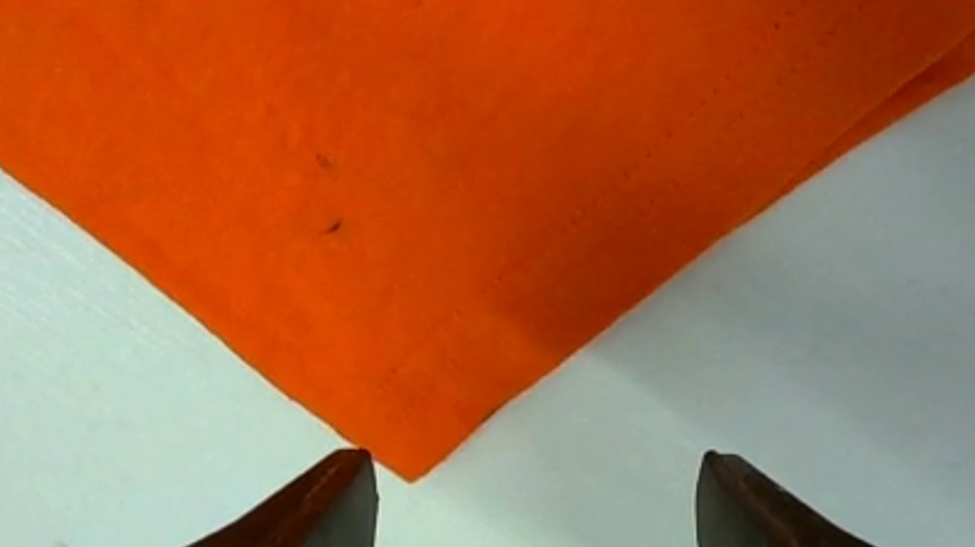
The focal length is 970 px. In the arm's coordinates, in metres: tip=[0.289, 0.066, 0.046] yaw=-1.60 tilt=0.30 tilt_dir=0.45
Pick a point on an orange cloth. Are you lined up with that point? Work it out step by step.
Orange cloth: pixel (406, 54)
Where the gripper would land: (566, 318)
Offset right in the image ≈ -0.027 m
Offset up in the image ≈ 0.049 m
Image right, in the arm's axes = (cos(yaw), sin(yaw)) = (cos(-1.60), sin(-1.60)) = (-0.029, -1.000)
Image up, in the arm's axes = (-sin(yaw), cos(yaw)) = (1.000, -0.029)
Move = offset right * image right + offset up * image up = -0.027 * (-0.029, -1.000) + 0.049 * (1.000, -0.029) = (0.050, 0.026) m
Target = tip + move = (0.289, 0.066) + (0.050, 0.026) = (0.339, 0.092) m
Length of the move = sqrt(0.050^2 + 0.026^2) = 0.056 m
Lined up (within 0.02 m)? 0.056 >= 0.02, so no
